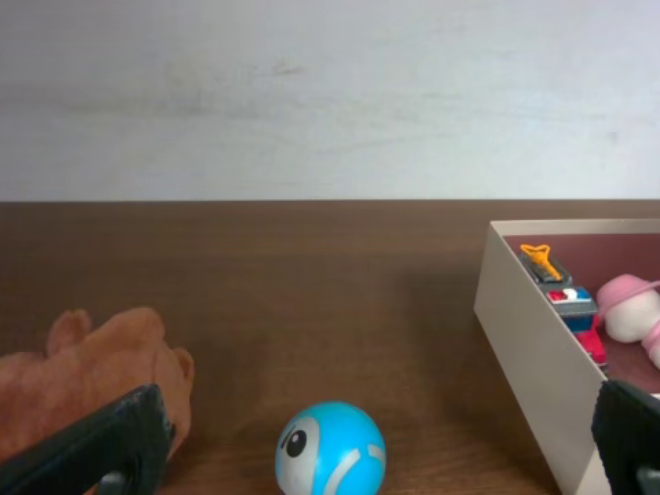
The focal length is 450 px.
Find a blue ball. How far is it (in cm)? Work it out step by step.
Position in the image: (332, 444)
Edges: (277, 448), (384, 448)
Apparent size = 384 − 277 = 107 px
True size ≈ 5.5 cm
Depth = focal length × true size / apparent size = 450 × 5.5 / 107 = 23.1 cm
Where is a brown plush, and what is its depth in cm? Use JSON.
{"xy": [35, 392], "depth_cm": 22.2}
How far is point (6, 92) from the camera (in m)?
0.502
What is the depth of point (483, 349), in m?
0.370
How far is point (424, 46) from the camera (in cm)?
53.8
